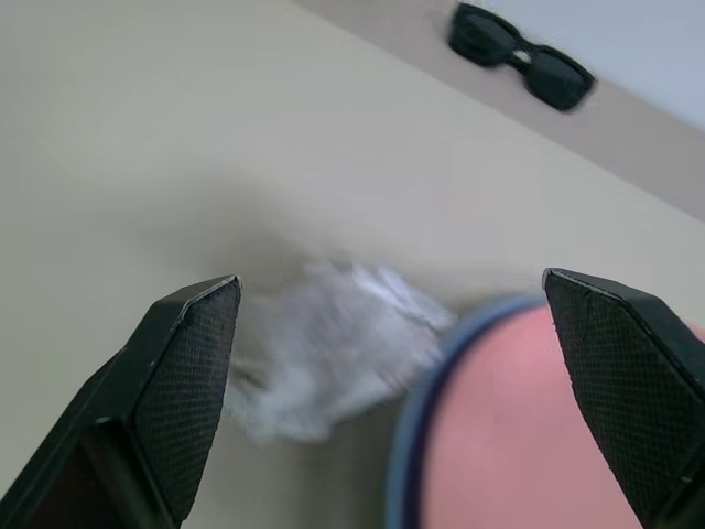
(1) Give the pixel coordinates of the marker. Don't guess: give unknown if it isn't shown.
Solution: unknown
